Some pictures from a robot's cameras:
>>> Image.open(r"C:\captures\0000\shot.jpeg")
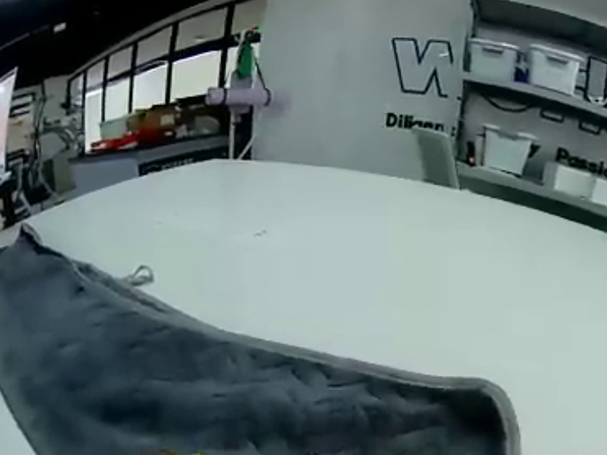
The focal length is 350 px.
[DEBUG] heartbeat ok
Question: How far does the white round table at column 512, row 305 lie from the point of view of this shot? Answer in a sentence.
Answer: The white round table at column 512, row 305 appears at a camera distance of 0.29 m.

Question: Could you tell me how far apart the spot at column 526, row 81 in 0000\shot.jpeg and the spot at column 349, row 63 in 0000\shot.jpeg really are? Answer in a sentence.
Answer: The distance from the spot at column 526, row 81 in 0000\shot.jpeg to the spot at column 349, row 63 in 0000\shot.jpeg is 1.33 m.

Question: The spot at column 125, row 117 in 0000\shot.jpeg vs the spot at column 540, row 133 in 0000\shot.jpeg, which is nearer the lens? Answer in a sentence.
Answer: For the spot at column 125, row 117 in 0000\shot.jpeg versus the spot at column 540, row 133 in 0000\shot.jpeg, closer to the camera is the spot at column 540, row 133 in 0000\shot.jpeg.

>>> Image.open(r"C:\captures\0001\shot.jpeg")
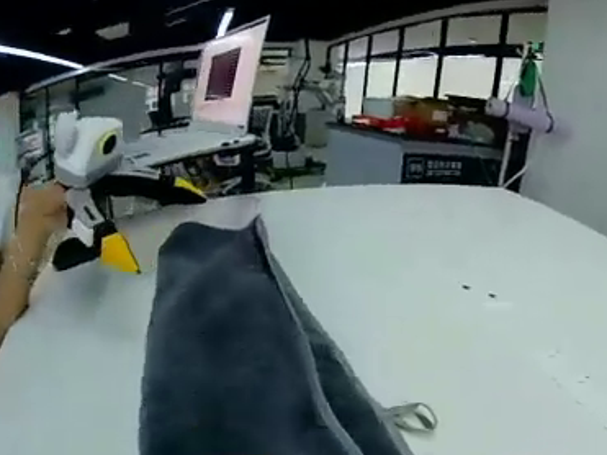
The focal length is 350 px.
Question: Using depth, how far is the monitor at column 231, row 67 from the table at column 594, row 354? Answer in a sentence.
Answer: The actual distance between the monitor at column 231, row 67 and the table at column 594, row 354 is close to 0.78 m.

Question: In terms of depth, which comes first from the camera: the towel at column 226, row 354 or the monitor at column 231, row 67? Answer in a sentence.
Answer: In this photo, of the towel at column 226, row 354 and the monitor at column 231, row 67, the one closer to the camera is the towel.

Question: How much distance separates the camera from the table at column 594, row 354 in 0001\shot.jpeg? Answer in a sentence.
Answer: The distance between the lens and the table at column 594, row 354 in 0001\shot.jpeg is 0.25 m.

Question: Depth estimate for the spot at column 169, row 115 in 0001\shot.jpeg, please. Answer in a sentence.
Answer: The spot at column 169, row 115 in 0001\shot.jpeg lies at roughly 3.04 m from the camera.

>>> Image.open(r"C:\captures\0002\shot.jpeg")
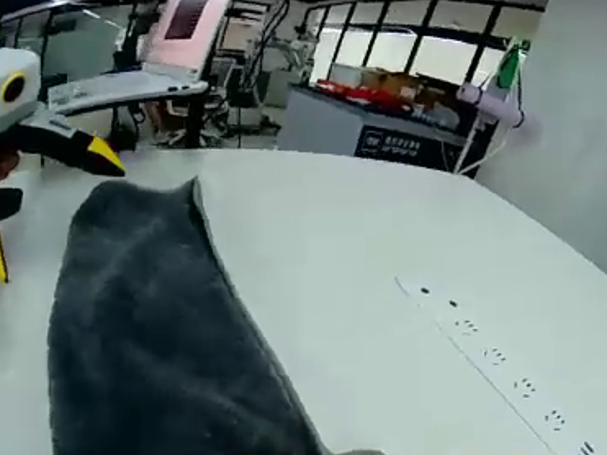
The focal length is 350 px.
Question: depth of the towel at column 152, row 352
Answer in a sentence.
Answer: Seen from the camera, the towel at column 152, row 352 lies at a depth of 0.20 m.

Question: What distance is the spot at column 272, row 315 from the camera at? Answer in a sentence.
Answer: The spot at column 272, row 315 is at a depth of 0.27 m.

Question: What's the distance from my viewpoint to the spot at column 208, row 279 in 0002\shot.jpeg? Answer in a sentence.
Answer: The camera is separated from the spot at column 208, row 279 in 0002\shot.jpeg by 0.27 m.

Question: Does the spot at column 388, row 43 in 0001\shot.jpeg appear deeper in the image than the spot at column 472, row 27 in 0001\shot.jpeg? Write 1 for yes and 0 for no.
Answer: 1

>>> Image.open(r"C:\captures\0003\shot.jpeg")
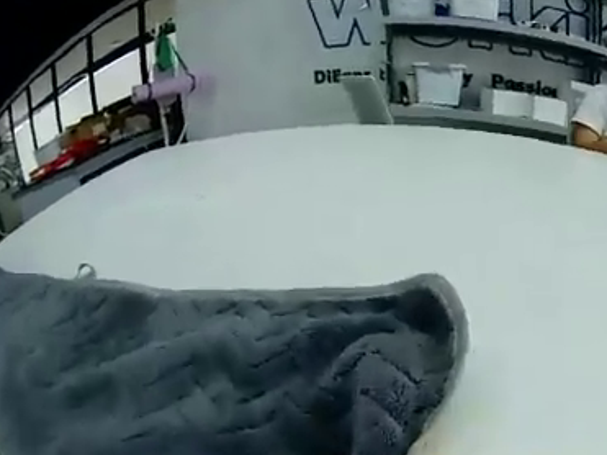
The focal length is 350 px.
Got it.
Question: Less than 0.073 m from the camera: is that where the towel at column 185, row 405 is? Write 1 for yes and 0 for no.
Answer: 0

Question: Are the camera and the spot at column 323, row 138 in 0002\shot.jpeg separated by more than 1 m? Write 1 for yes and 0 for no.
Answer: 1

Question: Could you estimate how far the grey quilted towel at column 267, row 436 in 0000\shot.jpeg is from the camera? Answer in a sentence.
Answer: The estimated depth of the grey quilted towel at column 267, row 436 in 0000\shot.jpeg from the camera is 0.14 m.

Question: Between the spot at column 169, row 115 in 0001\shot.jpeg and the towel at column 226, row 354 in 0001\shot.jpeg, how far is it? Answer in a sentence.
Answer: As the crow flies, the towel at column 226, row 354 in 0001\shot.jpeg to the spot at column 169, row 115 in 0001\shot.jpeg is 3.28 m.

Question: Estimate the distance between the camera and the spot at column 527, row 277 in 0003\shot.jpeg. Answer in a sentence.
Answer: The camera's distance to the spot at column 527, row 277 in 0003\shot.jpeg comes out to 0.20 m.

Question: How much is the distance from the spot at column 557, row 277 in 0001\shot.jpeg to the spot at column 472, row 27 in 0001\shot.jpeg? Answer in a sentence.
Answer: The Euclidean distance from the spot at column 557, row 277 in 0001\shot.jpeg to the spot at column 472, row 27 in 0001\shot.jpeg measures 3.95 m.

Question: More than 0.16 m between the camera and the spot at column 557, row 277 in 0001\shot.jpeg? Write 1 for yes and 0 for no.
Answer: 1

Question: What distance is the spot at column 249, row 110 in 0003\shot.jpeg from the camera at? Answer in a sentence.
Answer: The spot at column 249, row 110 in 0003\shot.jpeg appears at a camera distance of 2.62 m.

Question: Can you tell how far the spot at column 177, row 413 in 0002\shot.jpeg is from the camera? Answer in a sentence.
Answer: The spot at column 177, row 413 in 0002\shot.jpeg lies at roughly 0.16 m from the camera.

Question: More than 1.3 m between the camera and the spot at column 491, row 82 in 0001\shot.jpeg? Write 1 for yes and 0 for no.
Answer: 1

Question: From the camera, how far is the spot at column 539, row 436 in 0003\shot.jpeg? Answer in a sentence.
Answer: Measured from the camera, the spot at column 539, row 436 in 0003\shot.jpeg is 0.10 m away.

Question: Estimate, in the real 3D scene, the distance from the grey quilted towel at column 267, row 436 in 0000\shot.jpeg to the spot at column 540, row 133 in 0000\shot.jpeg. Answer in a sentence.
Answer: The 3D distance between the grey quilted towel at column 267, row 436 in 0000\shot.jpeg and the spot at column 540, row 133 in 0000\shot.jpeg comes to 2.53 m.

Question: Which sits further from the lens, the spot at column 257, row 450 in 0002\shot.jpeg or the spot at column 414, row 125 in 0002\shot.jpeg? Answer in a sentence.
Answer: As for the spot at column 414, row 125 in 0002\shot.jpeg and the spot at column 257, row 450 in 0002\shot.jpeg, the farther away is the spot at column 414, row 125 in 0002\shot.jpeg.

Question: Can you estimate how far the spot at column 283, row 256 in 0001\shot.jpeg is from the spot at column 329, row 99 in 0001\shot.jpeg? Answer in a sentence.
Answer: Measured in 3D, the distance from the spot at column 329, row 99 in 0001\shot.jpeg to the spot at column 283, row 256 in 0001\shot.jpeg is 4.04 m.

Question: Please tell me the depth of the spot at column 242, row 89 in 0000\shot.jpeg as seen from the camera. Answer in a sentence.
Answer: The estimated depth of the spot at column 242, row 89 in 0000\shot.jpeg from the camera is 2.29 m.

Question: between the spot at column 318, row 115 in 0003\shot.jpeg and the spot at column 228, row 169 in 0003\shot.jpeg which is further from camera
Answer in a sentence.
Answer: Of the spot at column 318, row 115 in 0003\shot.jpeg and the spot at column 228, row 169 in 0003\shot.jpeg, the more distant from the viewpoint is the spot at column 318, row 115 in 0003\shot.jpeg.

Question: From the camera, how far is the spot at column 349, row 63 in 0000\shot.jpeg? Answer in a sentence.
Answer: The spot at column 349, row 63 in 0000\shot.jpeg lies at roughly 2.46 m from the camera.

